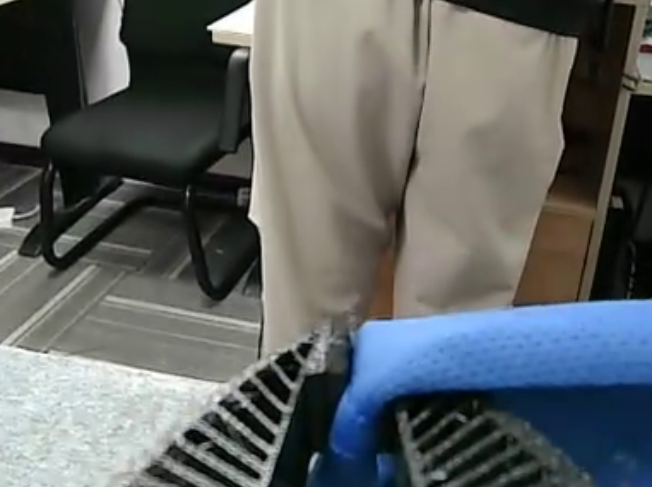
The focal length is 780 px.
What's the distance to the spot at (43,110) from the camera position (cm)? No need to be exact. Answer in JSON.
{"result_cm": 248}

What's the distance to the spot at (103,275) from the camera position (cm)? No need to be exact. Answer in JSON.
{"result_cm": 206}

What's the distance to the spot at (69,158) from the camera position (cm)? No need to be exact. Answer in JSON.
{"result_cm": 186}

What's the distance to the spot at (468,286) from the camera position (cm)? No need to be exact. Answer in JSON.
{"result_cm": 79}

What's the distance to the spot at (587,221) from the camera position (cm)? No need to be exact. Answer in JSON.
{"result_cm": 108}

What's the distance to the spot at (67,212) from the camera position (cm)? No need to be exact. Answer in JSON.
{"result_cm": 222}

